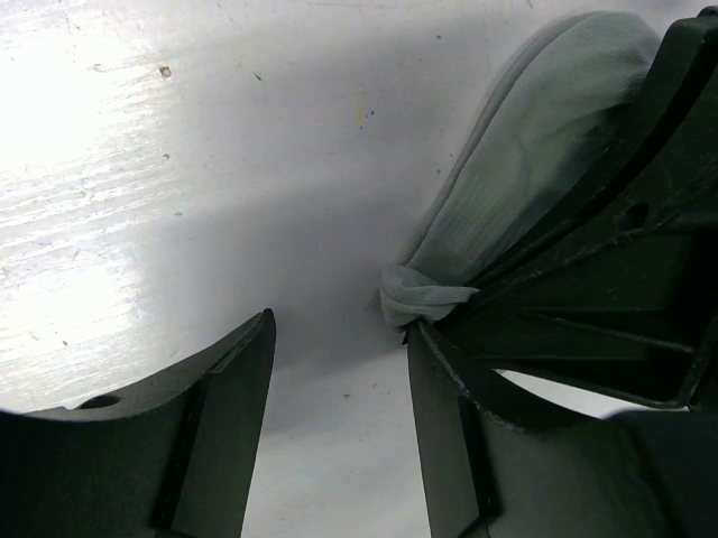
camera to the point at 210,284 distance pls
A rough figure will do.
143 millimeters

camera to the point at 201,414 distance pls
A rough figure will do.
82 millimeters

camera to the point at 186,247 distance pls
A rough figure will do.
138 millimeters

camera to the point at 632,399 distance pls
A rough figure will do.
136 millimeters

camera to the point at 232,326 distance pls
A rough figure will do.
150 millimeters

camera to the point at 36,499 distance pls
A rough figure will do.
46 millimeters

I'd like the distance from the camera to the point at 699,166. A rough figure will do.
96 millimeters

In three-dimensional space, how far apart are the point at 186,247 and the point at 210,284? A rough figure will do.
14 millimeters

